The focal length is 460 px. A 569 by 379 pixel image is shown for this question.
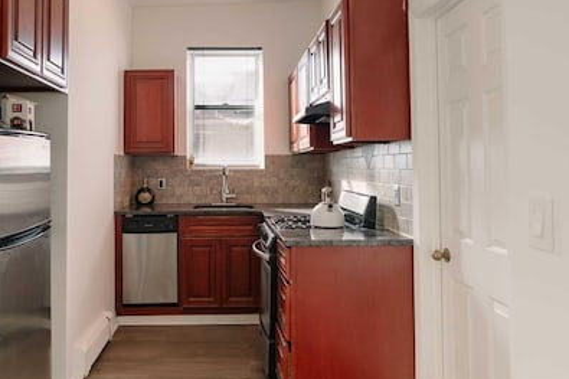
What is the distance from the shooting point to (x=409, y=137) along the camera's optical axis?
238cm

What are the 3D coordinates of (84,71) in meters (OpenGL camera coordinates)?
(-1.39, 0.82, -2.96)

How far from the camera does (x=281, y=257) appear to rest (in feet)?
9.01

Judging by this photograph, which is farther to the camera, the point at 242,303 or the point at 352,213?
the point at 242,303

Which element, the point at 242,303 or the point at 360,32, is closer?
the point at 360,32

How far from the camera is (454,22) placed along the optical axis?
6.87ft

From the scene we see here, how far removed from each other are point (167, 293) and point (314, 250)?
7.06ft

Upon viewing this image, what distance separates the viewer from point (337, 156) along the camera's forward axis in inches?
164

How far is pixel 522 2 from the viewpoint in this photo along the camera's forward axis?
47.3 inches

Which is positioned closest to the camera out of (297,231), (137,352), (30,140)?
(30,140)

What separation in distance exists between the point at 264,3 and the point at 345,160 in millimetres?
1943

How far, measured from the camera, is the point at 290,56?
4.66 meters

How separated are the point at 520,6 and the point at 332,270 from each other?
1516mm

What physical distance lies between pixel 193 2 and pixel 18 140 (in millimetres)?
3019

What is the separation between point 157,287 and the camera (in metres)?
4.05

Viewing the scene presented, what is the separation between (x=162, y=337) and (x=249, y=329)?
0.76 metres

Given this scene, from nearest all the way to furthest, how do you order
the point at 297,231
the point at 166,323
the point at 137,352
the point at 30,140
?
the point at 30,140 → the point at 297,231 → the point at 137,352 → the point at 166,323

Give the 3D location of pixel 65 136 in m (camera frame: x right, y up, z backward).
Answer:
(-1.35, 0.32, -2.65)

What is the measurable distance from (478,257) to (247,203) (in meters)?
2.92

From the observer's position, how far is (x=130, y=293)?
403cm

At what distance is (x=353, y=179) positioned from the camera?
3.59 metres

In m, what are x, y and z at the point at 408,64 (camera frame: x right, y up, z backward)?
(0.62, 0.64, -2.36)
